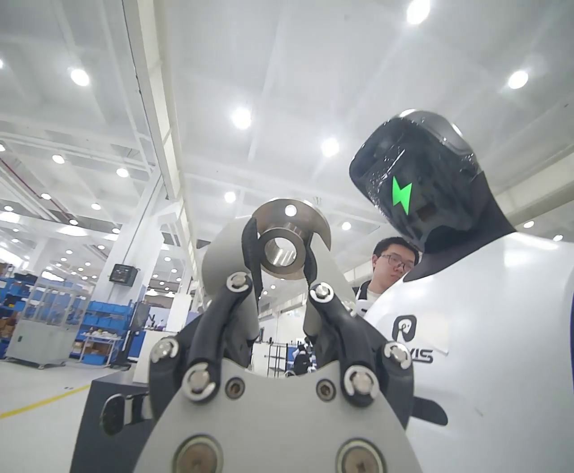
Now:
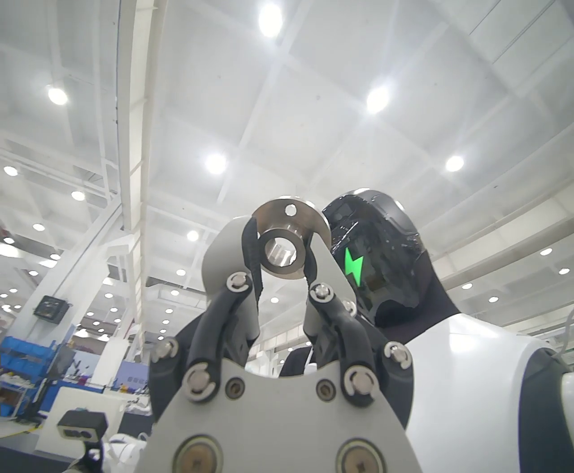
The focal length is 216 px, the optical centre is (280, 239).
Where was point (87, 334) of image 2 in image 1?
[156, 293]
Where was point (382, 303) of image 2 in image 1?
[432, 230]
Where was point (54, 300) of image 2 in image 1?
[124, 267]
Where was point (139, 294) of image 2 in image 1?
[193, 255]
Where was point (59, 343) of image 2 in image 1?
[135, 301]
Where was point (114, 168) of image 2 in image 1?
[147, 140]
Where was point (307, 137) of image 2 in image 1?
[338, 68]
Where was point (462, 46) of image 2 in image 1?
out of view
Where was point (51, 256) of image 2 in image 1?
[112, 230]
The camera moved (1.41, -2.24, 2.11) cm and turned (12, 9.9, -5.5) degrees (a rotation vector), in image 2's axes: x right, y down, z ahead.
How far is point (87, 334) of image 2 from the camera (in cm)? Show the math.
In image 1: (156, 293)
Lens distortion: too large to triangulate
Estimated depth ~ 650.5 cm
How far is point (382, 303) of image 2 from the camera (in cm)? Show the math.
In image 1: (432, 230)
Lens distortion: small
With the camera's turn undone = (432, 230) rotated by (-12, -9.9, 5.5) degrees = (382, 286)
Disparity in y = 286 - 303 = -17 px
Pixels from centre = 286 - 239 = 47 px
Depth = (focal length * move down - pixels from centre * move ahead) / disparity = (216 * (-2.24) - 47 * 2.11) / (-17) = (-483.84 - 99.17) / (-17) = -583.01 / (-17) = 34.3 cm
